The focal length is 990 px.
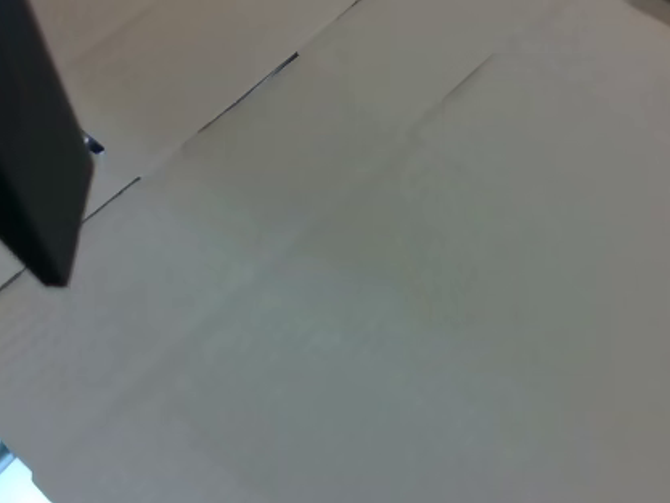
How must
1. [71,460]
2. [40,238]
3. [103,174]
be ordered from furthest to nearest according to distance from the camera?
1. [103,174]
2. [71,460]
3. [40,238]

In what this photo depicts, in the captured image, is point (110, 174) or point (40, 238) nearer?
point (40, 238)

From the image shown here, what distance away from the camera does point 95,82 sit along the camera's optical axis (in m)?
0.491

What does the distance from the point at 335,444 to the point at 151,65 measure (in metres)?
0.216

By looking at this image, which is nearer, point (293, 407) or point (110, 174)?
point (293, 407)

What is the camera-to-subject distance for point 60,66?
19.46 inches

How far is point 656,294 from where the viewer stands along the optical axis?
427 millimetres

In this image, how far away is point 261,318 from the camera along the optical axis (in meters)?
0.425

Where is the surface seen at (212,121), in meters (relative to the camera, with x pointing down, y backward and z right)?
(-0.062, -0.480, -0.058)

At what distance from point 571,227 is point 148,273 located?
18.9cm

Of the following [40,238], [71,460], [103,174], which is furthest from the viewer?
[103,174]

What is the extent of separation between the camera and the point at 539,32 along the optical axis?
0.506 m

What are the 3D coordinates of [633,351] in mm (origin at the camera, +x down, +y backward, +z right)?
(42, -414, 127)

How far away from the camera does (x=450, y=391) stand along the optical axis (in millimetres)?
406

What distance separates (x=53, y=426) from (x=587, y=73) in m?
0.299

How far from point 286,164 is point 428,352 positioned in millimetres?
115

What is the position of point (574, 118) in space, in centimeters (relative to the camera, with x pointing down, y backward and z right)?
(-6.5, -47.7, 11.6)

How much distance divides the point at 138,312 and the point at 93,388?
0.122 feet

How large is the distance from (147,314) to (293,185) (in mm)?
90

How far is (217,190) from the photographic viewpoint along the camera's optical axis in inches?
18.08

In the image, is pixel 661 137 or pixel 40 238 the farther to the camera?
pixel 661 137

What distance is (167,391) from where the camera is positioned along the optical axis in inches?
16.10

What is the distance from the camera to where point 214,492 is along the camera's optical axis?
1.270ft
